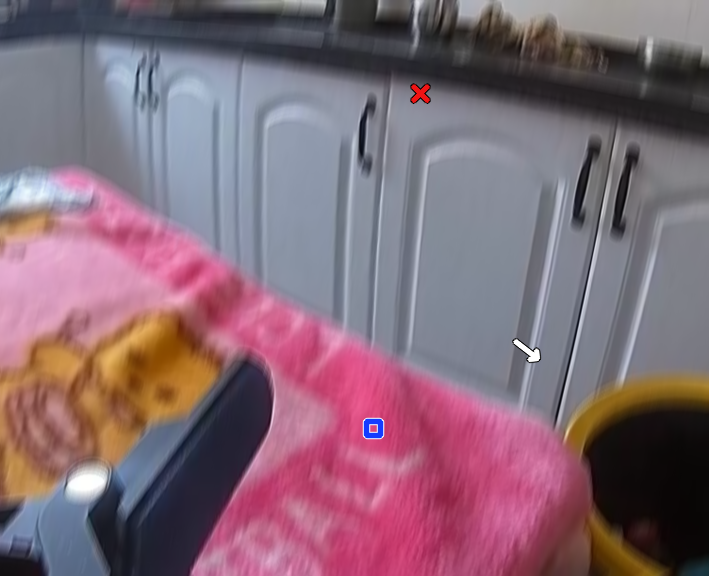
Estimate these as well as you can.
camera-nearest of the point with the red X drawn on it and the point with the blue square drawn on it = point with the blue square drawn on it
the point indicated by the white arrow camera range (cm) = 93.9
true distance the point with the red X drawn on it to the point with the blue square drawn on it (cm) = 68.0
